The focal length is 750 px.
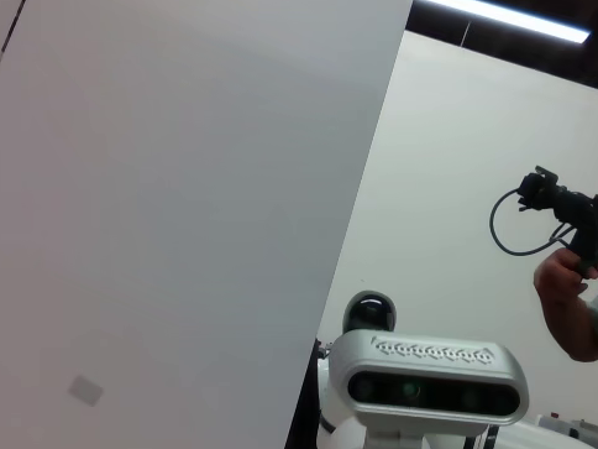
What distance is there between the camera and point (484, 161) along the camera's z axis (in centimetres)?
346.0

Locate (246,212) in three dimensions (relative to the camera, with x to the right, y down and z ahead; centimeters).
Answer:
(-5.5, -1.3, 79.1)

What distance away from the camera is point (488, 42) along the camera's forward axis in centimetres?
468.9

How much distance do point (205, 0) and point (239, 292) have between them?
324 millimetres

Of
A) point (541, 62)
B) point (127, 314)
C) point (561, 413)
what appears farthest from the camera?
point (541, 62)

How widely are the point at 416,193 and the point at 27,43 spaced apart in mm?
2694

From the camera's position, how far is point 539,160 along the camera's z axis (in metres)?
3.49

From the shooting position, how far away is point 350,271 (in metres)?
3.24

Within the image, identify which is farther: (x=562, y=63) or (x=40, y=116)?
(x=562, y=63)

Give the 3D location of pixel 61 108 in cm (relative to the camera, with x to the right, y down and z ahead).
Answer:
(-24.5, -12.0, 79.9)

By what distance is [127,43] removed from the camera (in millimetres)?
821

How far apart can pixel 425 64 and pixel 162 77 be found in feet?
9.55

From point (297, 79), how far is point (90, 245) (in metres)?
0.28

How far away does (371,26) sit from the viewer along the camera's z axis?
851 millimetres

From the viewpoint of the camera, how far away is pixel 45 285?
2.485 feet

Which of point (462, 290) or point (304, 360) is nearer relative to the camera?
point (304, 360)

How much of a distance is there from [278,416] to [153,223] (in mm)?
234

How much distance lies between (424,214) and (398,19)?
2.54 m

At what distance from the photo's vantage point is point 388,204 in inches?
131.78

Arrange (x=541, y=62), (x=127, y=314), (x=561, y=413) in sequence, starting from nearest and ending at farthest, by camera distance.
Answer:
(x=127, y=314)
(x=561, y=413)
(x=541, y=62)

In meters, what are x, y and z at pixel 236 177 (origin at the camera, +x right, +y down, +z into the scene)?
(-0.066, -0.049, 0.798)

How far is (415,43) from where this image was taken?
3.59m

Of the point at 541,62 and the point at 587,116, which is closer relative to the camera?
the point at 587,116
